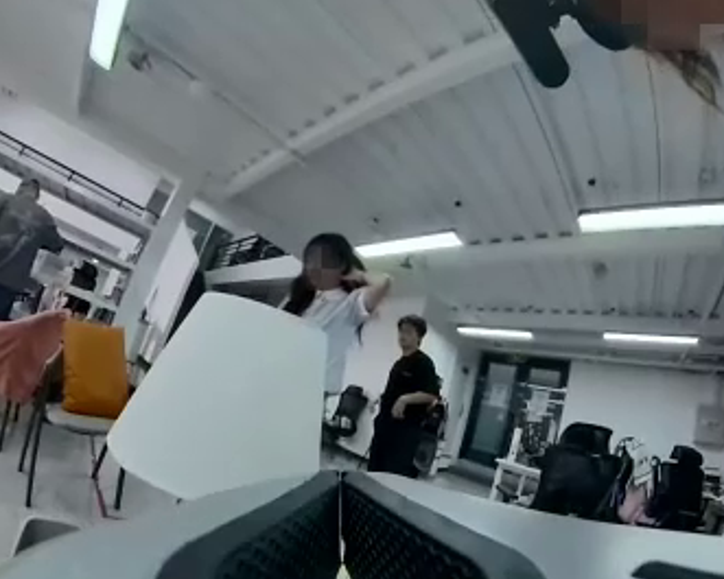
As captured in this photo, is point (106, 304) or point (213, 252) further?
point (213, 252)

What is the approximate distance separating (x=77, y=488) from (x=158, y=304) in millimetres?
5201

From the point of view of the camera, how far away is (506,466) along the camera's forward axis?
2749mm

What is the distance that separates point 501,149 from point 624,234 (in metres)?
1.559

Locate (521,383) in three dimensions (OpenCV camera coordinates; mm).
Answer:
(3051, 1748, 5835)

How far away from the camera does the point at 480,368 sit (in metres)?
6.219

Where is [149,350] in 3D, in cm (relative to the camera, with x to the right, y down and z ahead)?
(-388.6, 109.2, 530.1)

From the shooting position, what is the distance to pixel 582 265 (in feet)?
11.121

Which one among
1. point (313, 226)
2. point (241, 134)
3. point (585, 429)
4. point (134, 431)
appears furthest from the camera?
point (313, 226)

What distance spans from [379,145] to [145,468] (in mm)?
2872

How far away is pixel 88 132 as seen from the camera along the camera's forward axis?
2.838 meters

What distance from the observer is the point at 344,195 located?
11.693ft

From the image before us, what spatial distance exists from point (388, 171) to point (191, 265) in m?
4.452

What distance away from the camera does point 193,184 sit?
359.0 centimetres

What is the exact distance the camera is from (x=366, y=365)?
5421 mm

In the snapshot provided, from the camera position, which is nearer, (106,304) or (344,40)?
(344,40)

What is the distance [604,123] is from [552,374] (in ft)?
16.411

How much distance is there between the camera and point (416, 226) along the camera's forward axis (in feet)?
12.231

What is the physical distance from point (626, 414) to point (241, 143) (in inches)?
273.39

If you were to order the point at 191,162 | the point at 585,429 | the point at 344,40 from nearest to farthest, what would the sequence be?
the point at 585,429 < the point at 344,40 < the point at 191,162

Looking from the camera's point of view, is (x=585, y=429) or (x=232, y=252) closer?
(x=585, y=429)

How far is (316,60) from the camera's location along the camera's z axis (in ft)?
6.670

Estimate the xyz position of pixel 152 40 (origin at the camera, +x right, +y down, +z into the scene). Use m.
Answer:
(-1.590, -1.994, 1.971)
